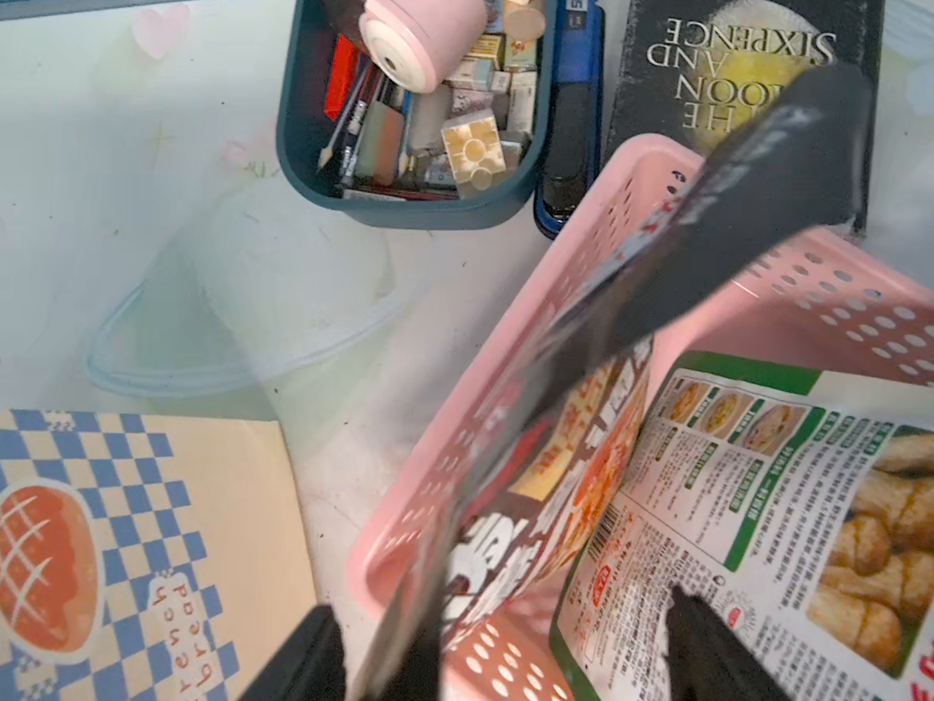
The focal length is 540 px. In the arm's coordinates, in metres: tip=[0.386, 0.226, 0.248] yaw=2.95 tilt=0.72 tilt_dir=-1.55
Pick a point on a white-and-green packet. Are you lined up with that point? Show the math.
White-and-green packet: pixel (882, 522)
Spot straight below the gripper: (496, 622)
Gap right in the picture ≈ 0.106 m
Gap up in the picture ≈ 0.008 m
Picture right, in the arm's axes = (cos(yaw), sin(yaw)) = (cos(2.95), sin(2.95)) = (-0.982, 0.190)
Picture up, in the arm's axes = (-sin(yaw), cos(yaw)) = (-0.190, -0.982)
Move = gap right · picture right + gap up · picture up = 0.106 · (-0.982, 0.190) + 0.008 · (-0.190, -0.982) = (-0.106, 0.012) m
Target = tip + move = (0.386, 0.226) + (-0.106, 0.012) = (0.280, 0.238) m
Length of the move = √((-0.106)² + 0.012²) = 0.107 m
Lined up (within 0.02 m)? 0.107 ≥ 0.02, so no
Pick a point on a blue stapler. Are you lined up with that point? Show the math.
Blue stapler: pixel (573, 105)
Spot straight below the gripper: (496, 622)
Gap right in the picture ≈ 0.012 m
Gap up in the picture ≈ 0.214 m
Picture right, in the arm's axes = (cos(yaw), sin(yaw)) = (cos(2.95), sin(2.95)) = (-0.982, 0.190)
Picture up, in the arm's axes = (-sin(yaw), cos(yaw)) = (-0.190, -0.982)
Move = gap right · picture right + gap up · picture up = 0.012 · (-0.982, 0.190) + 0.214 · (-0.190, -0.982) = (-0.052, -0.208) m
Target = tip + move = (0.386, 0.226) + (-0.052, -0.208) = (0.334, 0.018) m
Length of the move = √((-0.052)² + (-0.208)²) = 0.214 m
Lined up (within 0.02 m)? 0.214 ≥ 0.02, so no
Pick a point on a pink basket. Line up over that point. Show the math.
Pink basket: pixel (839, 289)
Spot straight below the gripper: (496, 622)
Gap right in the picture ≈ 0.138 m
Gap up in the picture ≈ 0.102 m
Picture right, in the arm's axes = (cos(yaw), sin(yaw)) = (cos(2.95), sin(2.95)) = (-0.982, 0.190)
Picture up, in the arm's axes = (-sin(yaw), cos(yaw)) = (-0.190, -0.982)
Move = gap right · picture right + gap up · picture up = 0.138 · (-0.982, 0.190) + 0.102 · (-0.190, -0.982) = (-0.155, -0.074) m
Target = tip + move = (0.386, 0.226) + (-0.155, -0.074) = (0.231, 0.152) m
Length of the move = √((-0.155)² + (-0.074)²) = 0.172 m
Lined up before the move (within 0.02 m)? 0.172 ≥ 0.02, so no
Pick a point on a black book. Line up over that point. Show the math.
Black book: pixel (757, 23)
Spot straight below the gripper: (496, 622)
Gap right in the picture ≈ 0.127 m
Gap up in the picture ≈ 0.273 m
Picture right, in the arm's axes = (cos(yaw), sin(yaw)) = (cos(2.95), sin(2.95)) = (-0.982, 0.190)
Picture up, in the arm's axes = (-sin(yaw), cos(yaw)) = (-0.190, -0.982)
Move = gap right · picture right + gap up · picture up = 0.127 · (-0.982, 0.190) + 0.273 · (-0.190, -0.982) = (-0.177, -0.244) m
Target = tip + move = (0.386, 0.226) + (-0.177, -0.244) = (0.209, -0.018) m
Length of the move = √((-0.177)² + (-0.244)²) = 0.301 m
Lined up before the move (within 0.02 m)? 0.301 ≥ 0.02, so no
